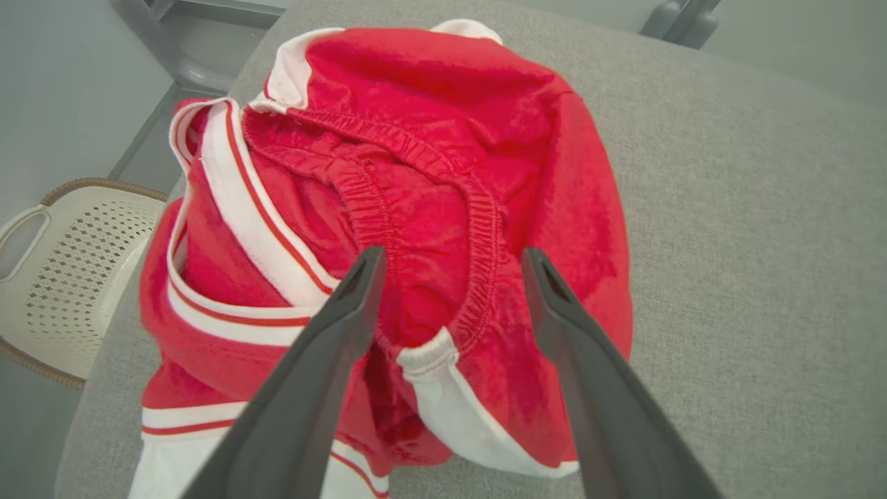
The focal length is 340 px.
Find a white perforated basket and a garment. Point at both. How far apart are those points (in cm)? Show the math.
White perforated basket: at (63, 285), depth ≈ 48.6 cm
Garment: at (411, 144), depth ≈ 17.9 cm
Gap in the image plane ≈ 57.5 cm
Depth gap = 48.6 − 17.9 = 30.7 cm
Distance = √(gap in the image plane² + depth gap²) = √(57.5² + 30.7²) = 65.2 cm
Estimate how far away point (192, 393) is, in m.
0.17
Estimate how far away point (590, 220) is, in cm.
16.2
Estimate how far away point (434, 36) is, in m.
0.19
